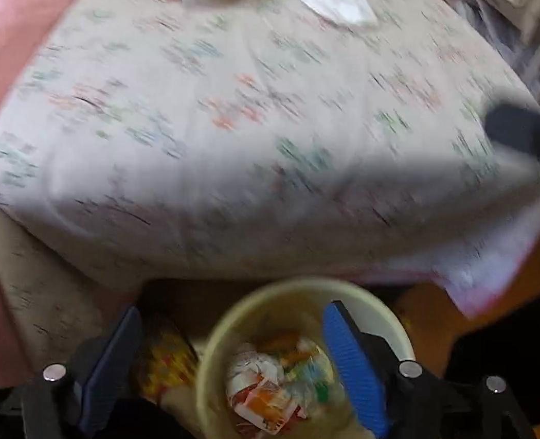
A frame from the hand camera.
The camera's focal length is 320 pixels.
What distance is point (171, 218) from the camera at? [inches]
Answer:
Around 6.4 inches.
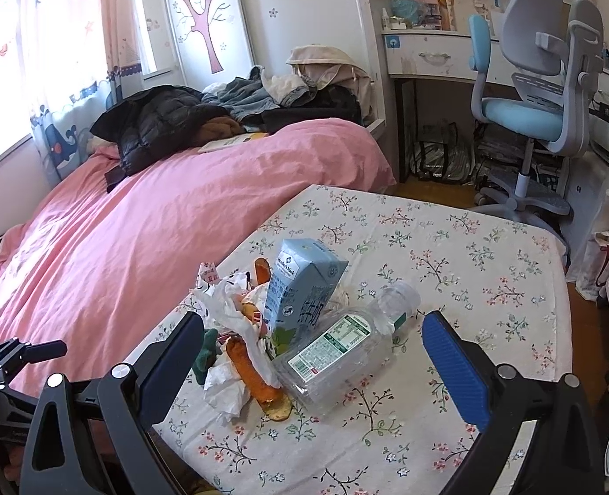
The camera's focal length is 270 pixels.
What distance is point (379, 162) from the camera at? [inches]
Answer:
Around 28.9 inches.
